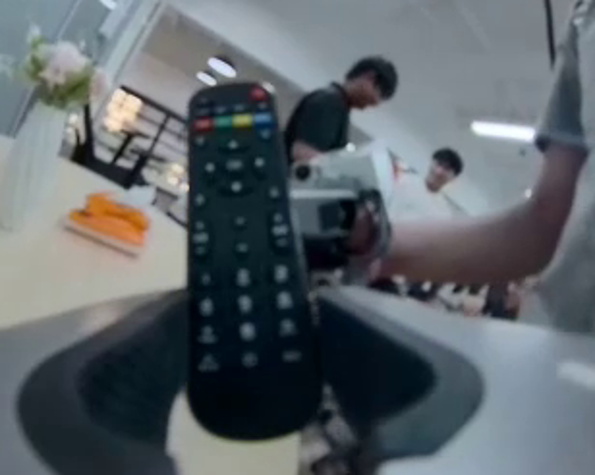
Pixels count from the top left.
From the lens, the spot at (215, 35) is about 2.79 m away.
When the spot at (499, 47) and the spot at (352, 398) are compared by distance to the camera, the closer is the spot at (352, 398).
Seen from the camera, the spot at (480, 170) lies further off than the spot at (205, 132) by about 5.20 m.
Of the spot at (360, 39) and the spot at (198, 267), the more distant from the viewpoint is the spot at (360, 39).
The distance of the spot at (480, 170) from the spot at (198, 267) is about 6.46 m.
